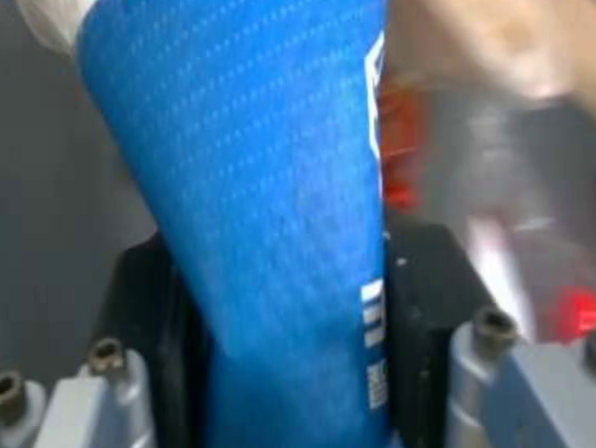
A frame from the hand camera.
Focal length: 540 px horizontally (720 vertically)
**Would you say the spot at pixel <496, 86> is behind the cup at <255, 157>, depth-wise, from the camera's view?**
Yes.

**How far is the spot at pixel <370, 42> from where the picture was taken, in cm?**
Approx. 10.0 cm.

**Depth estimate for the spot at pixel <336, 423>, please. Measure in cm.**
Approx. 9.9 cm.

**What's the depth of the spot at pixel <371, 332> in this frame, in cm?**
Approx. 10.1 cm.

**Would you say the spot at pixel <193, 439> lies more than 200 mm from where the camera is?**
No.

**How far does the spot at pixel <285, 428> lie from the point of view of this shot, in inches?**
Approx. 3.8 in.

